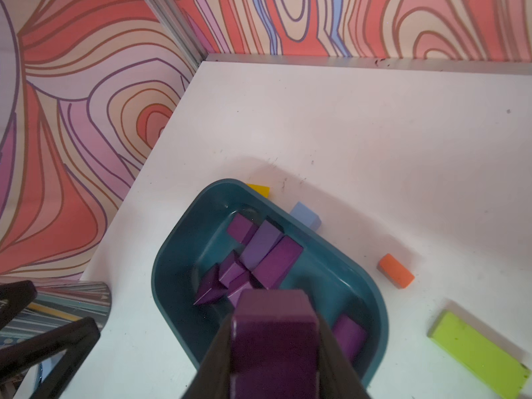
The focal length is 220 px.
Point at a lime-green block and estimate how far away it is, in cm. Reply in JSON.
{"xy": [495, 367], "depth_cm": 18.3}
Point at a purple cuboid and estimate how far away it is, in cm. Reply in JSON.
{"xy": [275, 325], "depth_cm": 7.2}
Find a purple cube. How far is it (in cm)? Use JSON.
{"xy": [273, 268], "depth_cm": 26.9}
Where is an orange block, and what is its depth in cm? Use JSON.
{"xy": [391, 266], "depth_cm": 21.9}
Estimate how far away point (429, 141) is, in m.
0.277
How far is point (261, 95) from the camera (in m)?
0.406
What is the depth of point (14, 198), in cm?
36.2
